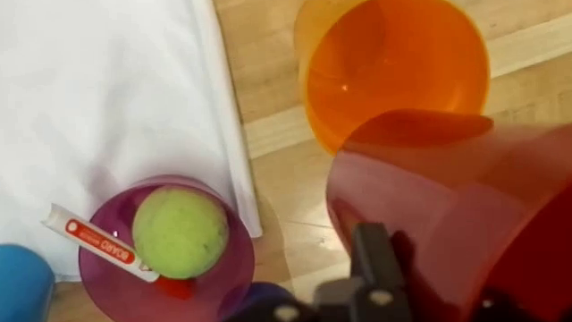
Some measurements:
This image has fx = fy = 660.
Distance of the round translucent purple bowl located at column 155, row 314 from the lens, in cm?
~48.2 cm
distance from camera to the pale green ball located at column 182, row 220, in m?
~0.423 m
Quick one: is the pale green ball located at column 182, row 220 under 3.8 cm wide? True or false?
False
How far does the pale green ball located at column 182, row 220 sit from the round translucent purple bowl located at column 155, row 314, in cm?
~9.7 cm
